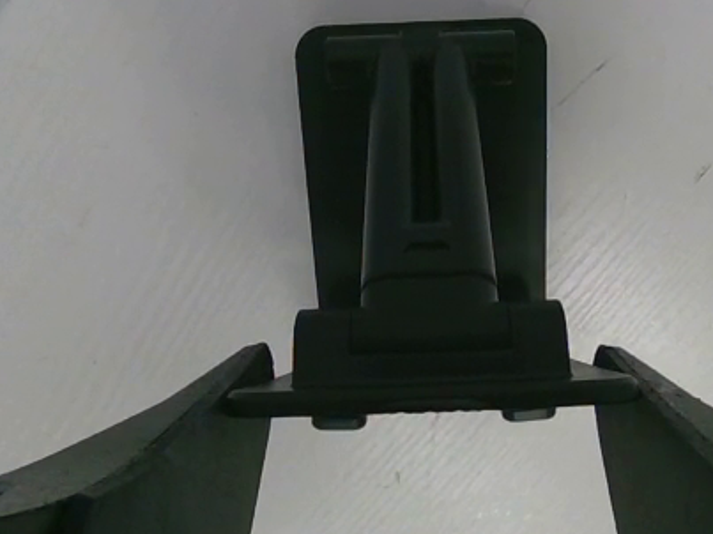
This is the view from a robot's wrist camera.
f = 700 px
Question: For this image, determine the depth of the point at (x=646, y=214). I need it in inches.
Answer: ~8.1 in

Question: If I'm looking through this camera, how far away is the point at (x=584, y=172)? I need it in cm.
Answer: ~20.4 cm

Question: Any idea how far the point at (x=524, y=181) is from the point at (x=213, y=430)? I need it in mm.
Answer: ~123 mm

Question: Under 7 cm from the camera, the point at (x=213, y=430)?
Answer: No

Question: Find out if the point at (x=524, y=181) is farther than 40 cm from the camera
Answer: No

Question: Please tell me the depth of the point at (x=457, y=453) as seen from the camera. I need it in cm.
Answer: ~23.4 cm

